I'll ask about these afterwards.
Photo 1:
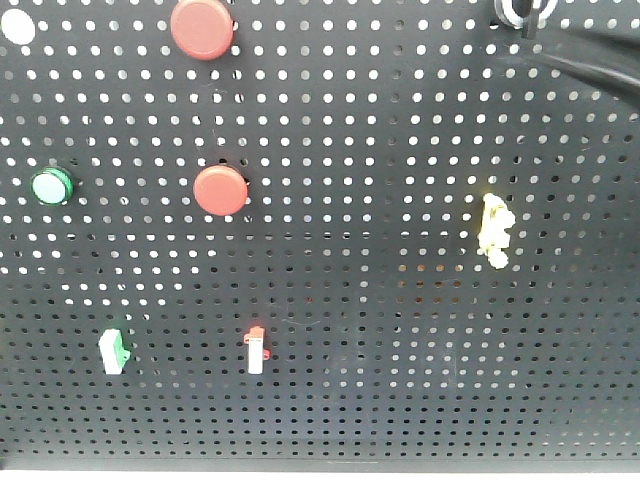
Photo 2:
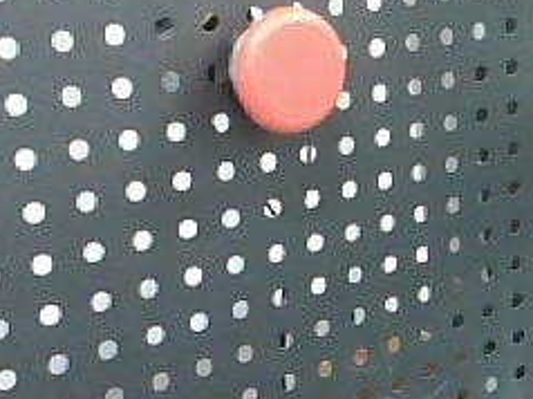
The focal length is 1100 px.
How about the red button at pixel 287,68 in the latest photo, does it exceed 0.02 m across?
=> yes
